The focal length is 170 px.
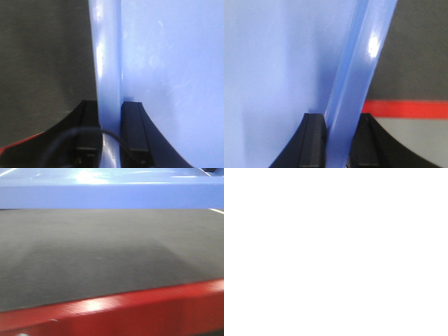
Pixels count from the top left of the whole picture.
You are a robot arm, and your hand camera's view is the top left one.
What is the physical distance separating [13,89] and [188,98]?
10.99 inches

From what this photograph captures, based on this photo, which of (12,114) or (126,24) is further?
(12,114)

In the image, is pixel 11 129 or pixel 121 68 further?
pixel 11 129

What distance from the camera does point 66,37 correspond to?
30.5 cm

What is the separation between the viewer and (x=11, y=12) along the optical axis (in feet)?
0.975

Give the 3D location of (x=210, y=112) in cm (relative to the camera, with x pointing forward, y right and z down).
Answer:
(14.7, 8.7, 3.1)

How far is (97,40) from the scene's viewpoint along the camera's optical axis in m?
0.095

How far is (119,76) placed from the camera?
4.39 inches

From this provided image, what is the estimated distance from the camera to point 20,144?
0.216 ft

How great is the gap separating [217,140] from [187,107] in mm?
50

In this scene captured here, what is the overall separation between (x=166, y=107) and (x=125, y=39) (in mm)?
65

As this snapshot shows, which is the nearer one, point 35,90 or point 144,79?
point 144,79

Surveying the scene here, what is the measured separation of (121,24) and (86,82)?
0.196 m

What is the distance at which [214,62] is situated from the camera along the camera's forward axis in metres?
0.135

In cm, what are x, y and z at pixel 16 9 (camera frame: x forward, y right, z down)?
(29.7, -15.5, -11.5)

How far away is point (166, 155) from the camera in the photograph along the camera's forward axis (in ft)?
0.216

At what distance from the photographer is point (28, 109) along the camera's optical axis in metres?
0.305
